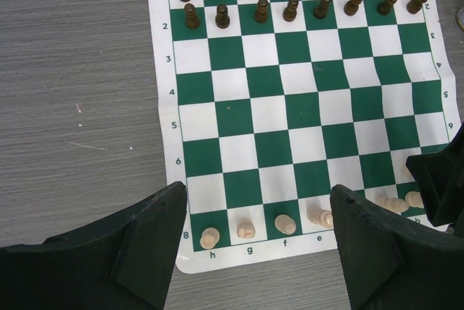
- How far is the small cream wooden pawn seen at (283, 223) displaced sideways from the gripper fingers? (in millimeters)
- Approximately 23 mm to the right.
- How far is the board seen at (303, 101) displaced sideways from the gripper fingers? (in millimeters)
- Approximately 47 mm to the right.
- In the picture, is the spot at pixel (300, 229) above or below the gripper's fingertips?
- The spot at pixel (300, 229) appears below the gripper's fingertips in the picture.
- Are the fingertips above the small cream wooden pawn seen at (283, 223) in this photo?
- Yes.
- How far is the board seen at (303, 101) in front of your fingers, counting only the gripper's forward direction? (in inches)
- About 6.2 in, forward only.
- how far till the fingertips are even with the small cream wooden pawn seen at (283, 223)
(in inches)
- Roughly 1.4 in ahead of the tips.
